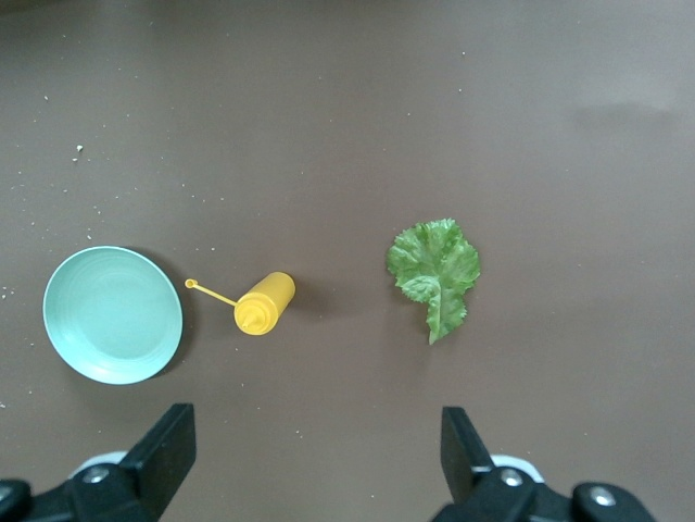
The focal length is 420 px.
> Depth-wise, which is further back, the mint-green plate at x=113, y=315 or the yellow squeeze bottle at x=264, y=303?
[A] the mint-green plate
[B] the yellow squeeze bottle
A
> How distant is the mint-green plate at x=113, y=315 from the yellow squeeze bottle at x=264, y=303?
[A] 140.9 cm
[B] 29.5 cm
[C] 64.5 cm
B
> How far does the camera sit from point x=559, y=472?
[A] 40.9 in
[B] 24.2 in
B
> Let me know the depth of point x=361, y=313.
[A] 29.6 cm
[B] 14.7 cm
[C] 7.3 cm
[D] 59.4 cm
D
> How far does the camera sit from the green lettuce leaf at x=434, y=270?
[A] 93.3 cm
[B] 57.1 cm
B
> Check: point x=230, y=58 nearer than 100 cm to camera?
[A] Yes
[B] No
A
